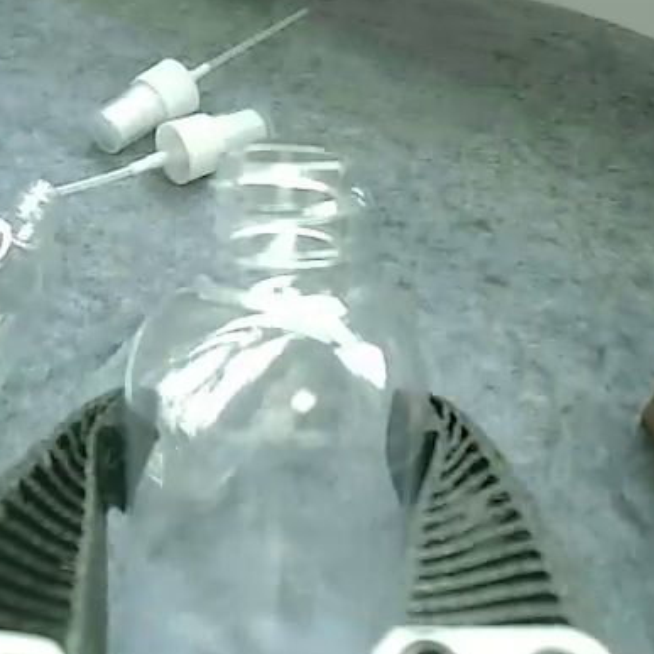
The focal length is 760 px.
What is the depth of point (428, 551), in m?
0.089
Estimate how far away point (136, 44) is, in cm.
34.5
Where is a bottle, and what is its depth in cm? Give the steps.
Position in the image: (274, 425)
Edges: (126, 401), (424, 411)
Span in pixels = √((424 − 126)² + (411 − 401)²) = 298 px
Physical span ≈ 4.3 cm
Depth = focal length × physical span / span in pixels = 760 × 4.3 / 298 = 11.0 cm
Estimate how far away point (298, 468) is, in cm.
11.0
